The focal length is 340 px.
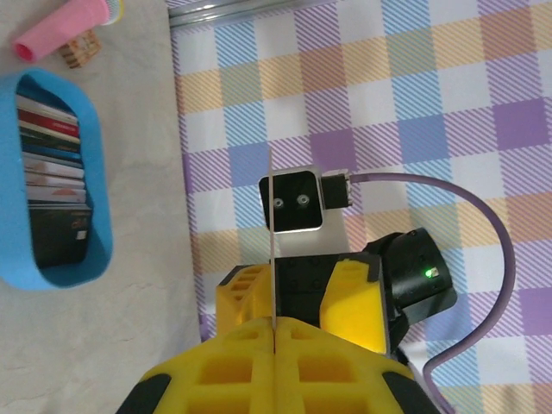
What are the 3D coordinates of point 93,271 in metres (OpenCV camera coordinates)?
(-0.176, 0.062, 0.333)

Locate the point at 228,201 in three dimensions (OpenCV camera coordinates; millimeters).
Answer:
(-91, -15, 732)

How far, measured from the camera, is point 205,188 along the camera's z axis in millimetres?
740

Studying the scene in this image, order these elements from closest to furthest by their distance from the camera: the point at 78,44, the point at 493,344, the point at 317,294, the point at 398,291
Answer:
the point at 317,294, the point at 398,291, the point at 78,44, the point at 493,344

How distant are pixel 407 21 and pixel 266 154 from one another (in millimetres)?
392

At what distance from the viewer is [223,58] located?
73.9 centimetres

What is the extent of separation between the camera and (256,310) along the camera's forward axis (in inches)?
6.98

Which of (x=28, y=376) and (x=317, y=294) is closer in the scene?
(x=317, y=294)

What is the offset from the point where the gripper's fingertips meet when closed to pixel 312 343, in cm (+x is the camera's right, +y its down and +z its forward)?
(0.8, -0.6, -1.9)

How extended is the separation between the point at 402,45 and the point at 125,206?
0.609 m

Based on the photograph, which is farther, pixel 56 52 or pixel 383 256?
pixel 56 52

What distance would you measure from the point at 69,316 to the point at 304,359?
0.354 metres

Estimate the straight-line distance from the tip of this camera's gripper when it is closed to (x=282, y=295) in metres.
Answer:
0.142

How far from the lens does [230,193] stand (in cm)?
73.1

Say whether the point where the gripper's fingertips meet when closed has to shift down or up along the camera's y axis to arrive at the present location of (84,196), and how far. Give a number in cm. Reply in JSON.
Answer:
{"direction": "up", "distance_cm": 4.8}

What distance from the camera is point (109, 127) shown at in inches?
17.64

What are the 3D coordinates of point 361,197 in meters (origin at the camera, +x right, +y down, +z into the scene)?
(0.184, -0.021, 0.686)

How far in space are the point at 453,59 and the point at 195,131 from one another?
54.9 cm

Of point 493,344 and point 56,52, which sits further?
point 493,344

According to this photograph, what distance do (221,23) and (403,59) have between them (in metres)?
0.393

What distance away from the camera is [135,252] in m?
0.474

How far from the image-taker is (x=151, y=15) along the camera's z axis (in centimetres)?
60.8

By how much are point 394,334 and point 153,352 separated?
1.170ft

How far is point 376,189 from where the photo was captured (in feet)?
2.238

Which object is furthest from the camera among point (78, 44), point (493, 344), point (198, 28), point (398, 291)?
point (198, 28)

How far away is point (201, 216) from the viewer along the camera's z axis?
2.427 feet

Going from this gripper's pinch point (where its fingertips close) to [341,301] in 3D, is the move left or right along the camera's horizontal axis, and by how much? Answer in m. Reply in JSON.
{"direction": "right", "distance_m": 0.031}
